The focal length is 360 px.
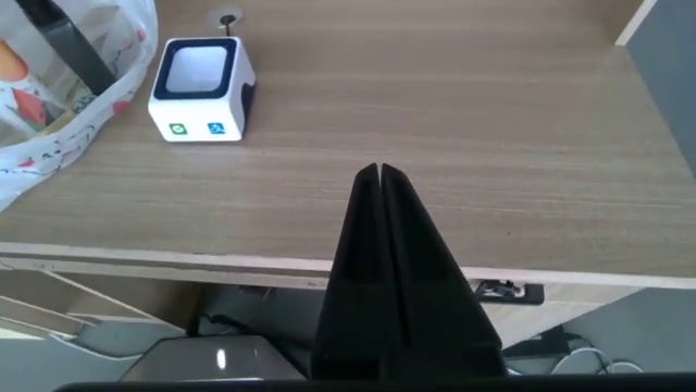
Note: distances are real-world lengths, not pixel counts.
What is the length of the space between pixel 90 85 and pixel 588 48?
0.695 meters

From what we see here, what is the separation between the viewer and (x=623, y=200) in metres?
0.388

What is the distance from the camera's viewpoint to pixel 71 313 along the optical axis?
36.96 inches

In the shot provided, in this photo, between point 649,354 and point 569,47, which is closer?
point 569,47

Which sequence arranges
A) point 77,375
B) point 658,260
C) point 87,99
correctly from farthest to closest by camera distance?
point 77,375 > point 87,99 > point 658,260

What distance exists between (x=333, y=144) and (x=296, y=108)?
7.8 centimetres

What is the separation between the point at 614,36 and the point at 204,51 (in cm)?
56.9

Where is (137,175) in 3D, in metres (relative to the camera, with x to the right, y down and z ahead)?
(-0.246, -0.022, 0.413)

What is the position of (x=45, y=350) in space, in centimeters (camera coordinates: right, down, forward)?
(-86.7, 44.5, 100.8)

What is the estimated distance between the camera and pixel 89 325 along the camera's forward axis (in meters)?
1.035

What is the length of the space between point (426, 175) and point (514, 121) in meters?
0.143

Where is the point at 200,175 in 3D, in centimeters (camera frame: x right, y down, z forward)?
(-17.0, -2.2, 41.1)

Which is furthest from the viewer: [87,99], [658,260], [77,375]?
[77,375]

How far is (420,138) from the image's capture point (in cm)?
43.0

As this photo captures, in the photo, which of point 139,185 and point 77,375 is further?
point 77,375

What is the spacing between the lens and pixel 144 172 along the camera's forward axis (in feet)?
1.361

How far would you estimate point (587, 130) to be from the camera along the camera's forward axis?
0.435 m

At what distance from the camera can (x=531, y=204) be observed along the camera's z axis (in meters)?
0.384

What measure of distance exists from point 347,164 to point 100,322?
3.426 feet

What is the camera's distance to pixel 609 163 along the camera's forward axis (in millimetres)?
411

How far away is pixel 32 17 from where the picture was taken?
0.403m

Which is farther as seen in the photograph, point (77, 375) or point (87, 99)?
point (77, 375)

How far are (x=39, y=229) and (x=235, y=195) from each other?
0.212 meters
